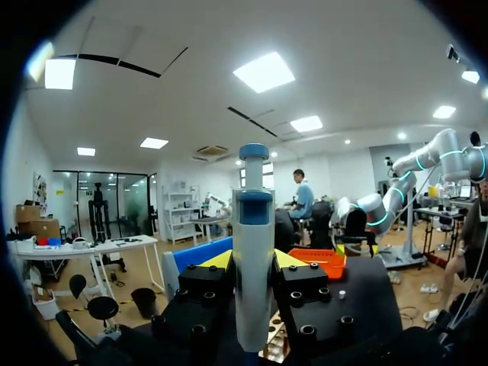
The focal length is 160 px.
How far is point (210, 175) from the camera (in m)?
5.86
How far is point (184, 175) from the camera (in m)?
4.97
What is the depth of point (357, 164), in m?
4.50
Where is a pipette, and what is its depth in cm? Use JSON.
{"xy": [253, 229], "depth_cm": 7.7}
